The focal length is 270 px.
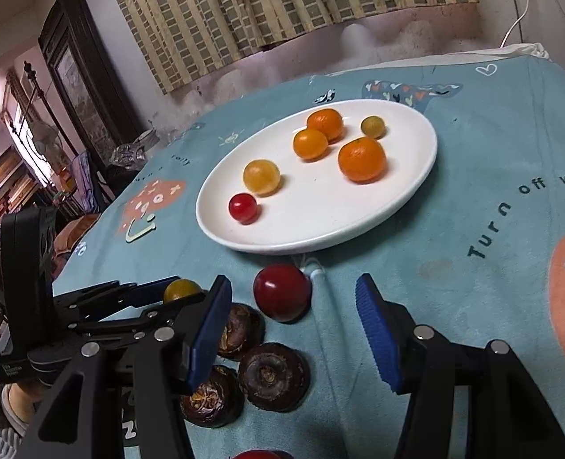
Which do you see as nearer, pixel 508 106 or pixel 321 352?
pixel 321 352

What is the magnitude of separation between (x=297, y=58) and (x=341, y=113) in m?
0.836

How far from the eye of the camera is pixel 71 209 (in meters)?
2.270

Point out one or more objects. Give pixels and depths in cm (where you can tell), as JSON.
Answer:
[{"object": "dark red plum", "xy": [282, 291], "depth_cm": 17.2}, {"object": "teal printed cloth", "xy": [520, 232], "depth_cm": 12.7}, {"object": "yellow-orange tomato", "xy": [182, 289], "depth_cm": 20.4}, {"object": "white plate", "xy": [414, 170]}]

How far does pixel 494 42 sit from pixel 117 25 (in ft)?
6.057

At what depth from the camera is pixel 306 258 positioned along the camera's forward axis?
0.208 m

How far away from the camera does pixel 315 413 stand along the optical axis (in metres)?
0.126

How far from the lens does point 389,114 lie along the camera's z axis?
0.924 ft

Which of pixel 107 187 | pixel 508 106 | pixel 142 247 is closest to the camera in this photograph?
pixel 508 106

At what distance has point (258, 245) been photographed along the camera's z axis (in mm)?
197

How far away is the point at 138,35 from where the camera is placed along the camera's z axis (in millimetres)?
970

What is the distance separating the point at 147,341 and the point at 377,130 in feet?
0.963

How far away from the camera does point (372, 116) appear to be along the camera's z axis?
0.281 metres

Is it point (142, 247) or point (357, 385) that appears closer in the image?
point (357, 385)

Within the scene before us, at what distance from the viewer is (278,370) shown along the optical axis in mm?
141

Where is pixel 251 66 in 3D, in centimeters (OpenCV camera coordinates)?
(-14.6, -72.2, 105.1)

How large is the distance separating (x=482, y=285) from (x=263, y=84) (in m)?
1.219

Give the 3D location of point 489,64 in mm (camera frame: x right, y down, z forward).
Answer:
(377, -297, 318)
